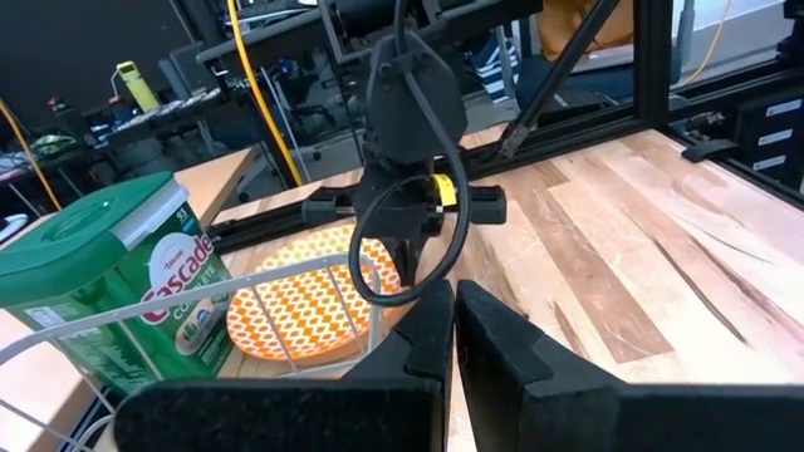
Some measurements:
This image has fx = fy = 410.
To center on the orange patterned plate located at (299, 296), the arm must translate left.
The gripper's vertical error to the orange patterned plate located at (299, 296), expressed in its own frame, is 16 centimeters down.
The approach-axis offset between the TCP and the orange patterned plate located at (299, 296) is 29 centimeters.
